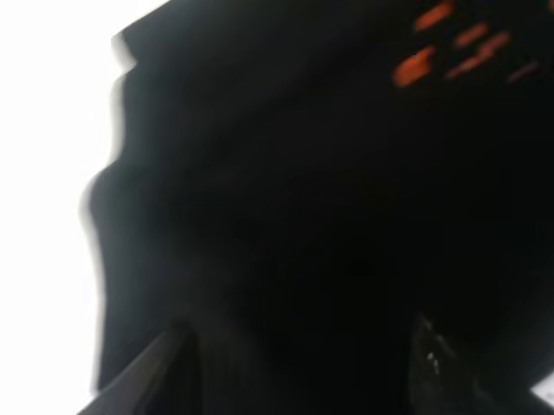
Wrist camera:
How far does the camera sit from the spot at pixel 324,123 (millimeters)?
180 mm

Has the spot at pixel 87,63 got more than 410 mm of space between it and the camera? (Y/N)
N

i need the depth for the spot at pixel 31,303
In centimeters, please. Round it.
21 cm

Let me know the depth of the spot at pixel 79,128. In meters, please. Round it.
0.20 m

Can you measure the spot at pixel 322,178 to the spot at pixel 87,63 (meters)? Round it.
0.10 m

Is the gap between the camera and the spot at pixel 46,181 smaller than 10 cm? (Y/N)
N

